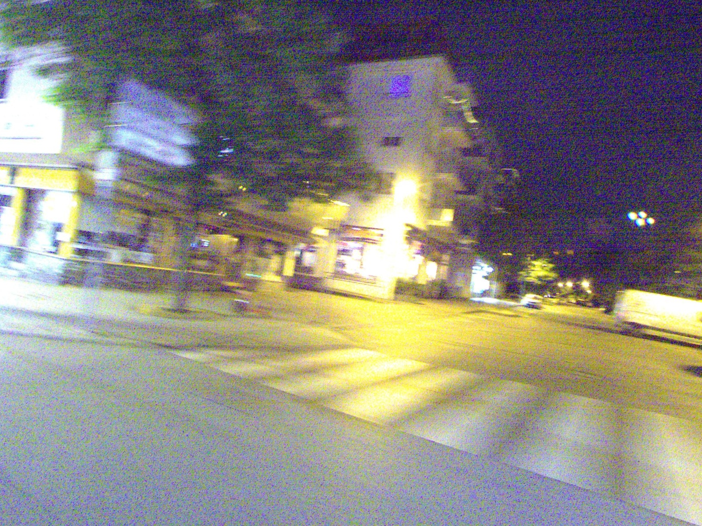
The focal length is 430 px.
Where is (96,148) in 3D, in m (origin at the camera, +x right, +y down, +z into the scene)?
(-6.47, -2.81, 11.24)

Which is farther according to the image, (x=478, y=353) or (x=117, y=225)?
(x=117, y=225)

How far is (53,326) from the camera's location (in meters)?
6.98

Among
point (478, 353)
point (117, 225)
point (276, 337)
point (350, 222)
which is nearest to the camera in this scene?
point (276, 337)

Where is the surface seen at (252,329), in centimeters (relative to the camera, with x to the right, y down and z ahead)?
(-215, 141, 955)

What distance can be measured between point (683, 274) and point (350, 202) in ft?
68.3

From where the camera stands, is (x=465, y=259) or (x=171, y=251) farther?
(x=465, y=259)

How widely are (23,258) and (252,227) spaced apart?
278 inches

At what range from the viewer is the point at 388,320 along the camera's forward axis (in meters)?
15.8

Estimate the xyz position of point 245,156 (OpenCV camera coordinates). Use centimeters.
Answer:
(-224, -218, 932)

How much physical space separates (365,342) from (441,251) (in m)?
24.7

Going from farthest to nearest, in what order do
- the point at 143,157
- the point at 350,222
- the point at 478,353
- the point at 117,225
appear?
the point at 350,222, the point at 117,225, the point at 478,353, the point at 143,157

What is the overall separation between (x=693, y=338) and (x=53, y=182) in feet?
98.1

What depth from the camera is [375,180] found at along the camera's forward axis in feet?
39.3

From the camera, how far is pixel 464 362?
9.15m

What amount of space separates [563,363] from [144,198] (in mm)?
11675

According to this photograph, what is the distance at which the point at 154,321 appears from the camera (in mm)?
8827

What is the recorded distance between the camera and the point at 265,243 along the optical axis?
21.6 metres

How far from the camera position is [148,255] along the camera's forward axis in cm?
1439

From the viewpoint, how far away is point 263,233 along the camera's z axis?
16.5 m

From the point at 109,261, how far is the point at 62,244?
1338 millimetres

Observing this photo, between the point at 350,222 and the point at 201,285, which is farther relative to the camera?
the point at 350,222

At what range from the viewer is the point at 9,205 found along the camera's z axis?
54.2ft
